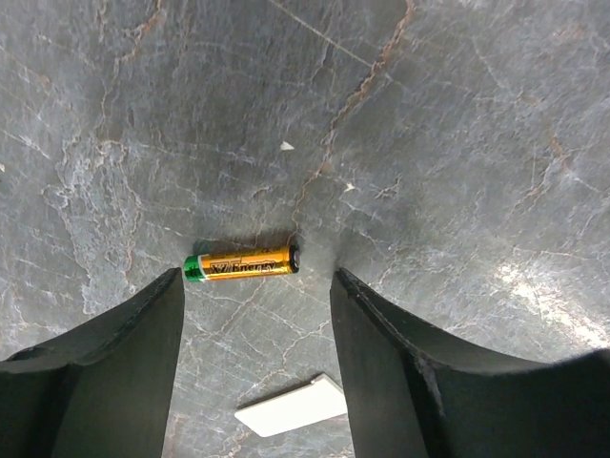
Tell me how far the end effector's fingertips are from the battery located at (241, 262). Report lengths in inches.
0.3
